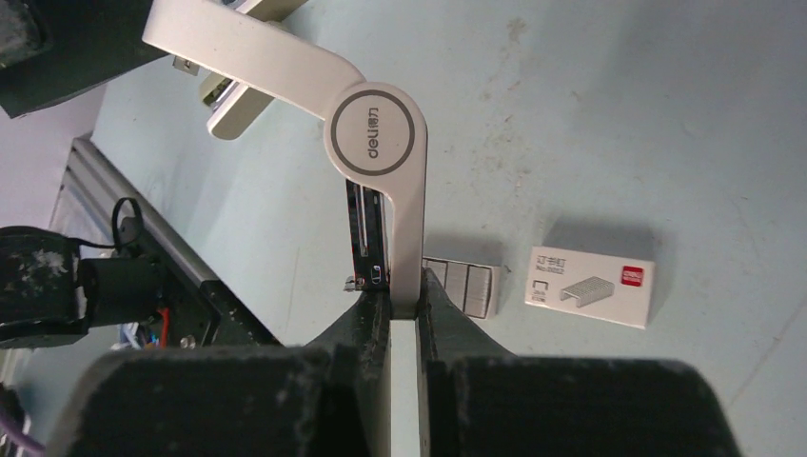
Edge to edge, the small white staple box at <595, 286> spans 2.9 cm.
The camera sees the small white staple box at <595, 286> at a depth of 18.8 cm.
